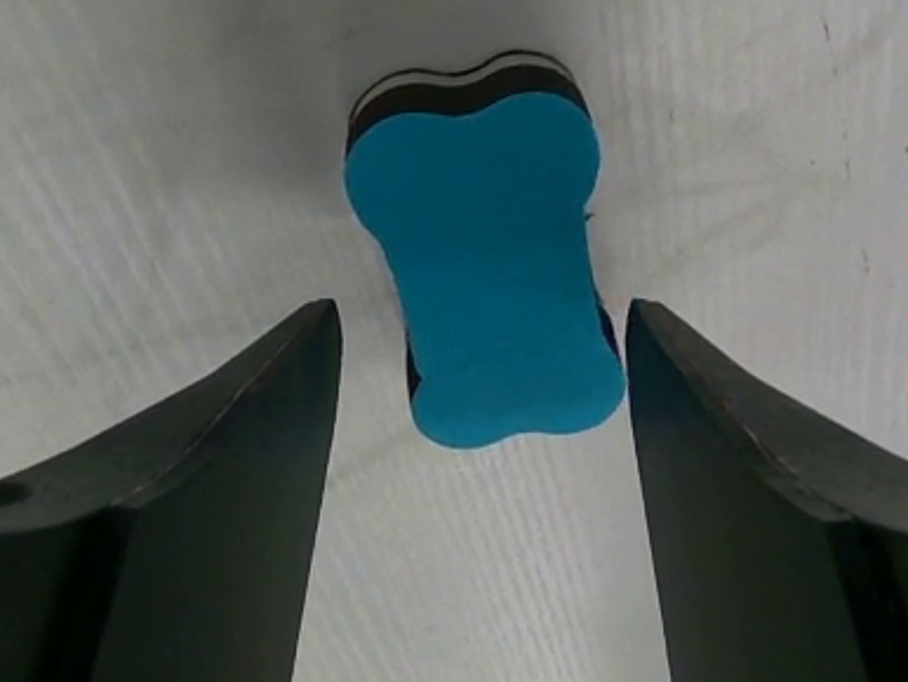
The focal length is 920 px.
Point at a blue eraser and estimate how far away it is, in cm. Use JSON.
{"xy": [471, 170], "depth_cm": 14.4}
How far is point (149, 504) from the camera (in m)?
0.07
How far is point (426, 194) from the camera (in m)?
0.15
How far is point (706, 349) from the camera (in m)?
0.12
